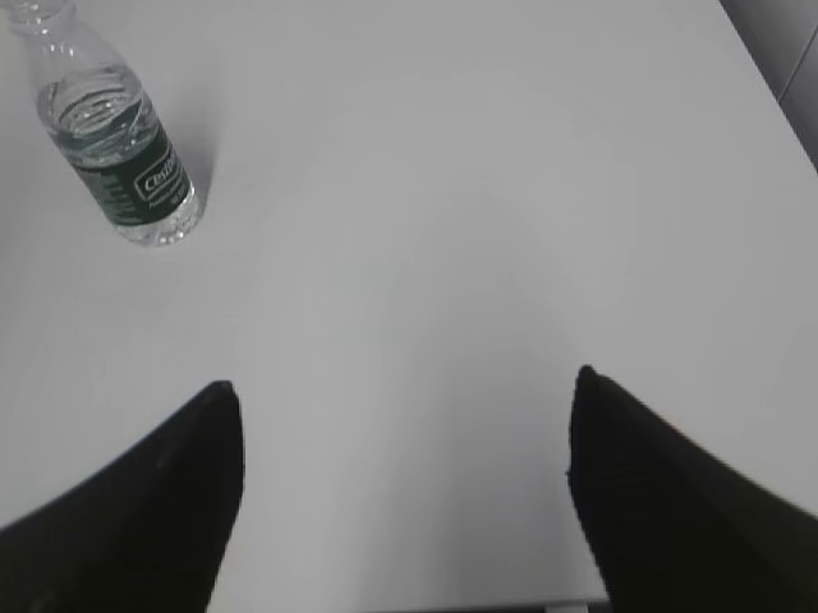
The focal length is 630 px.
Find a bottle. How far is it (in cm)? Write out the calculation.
Position in the image: (116, 142)
Edge pixels: (56, 145), (141, 82)
Span in the image = sqrt((141 - 56)^2 + (145 - 82)^2) = 106 px
Real span ≈ 6.0 cm
Depth = focal length * real span / span in the image = 630 * 6.0 / 106 = 35.7 cm
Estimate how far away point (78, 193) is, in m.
0.472
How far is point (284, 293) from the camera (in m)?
0.410
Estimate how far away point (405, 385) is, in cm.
36.8
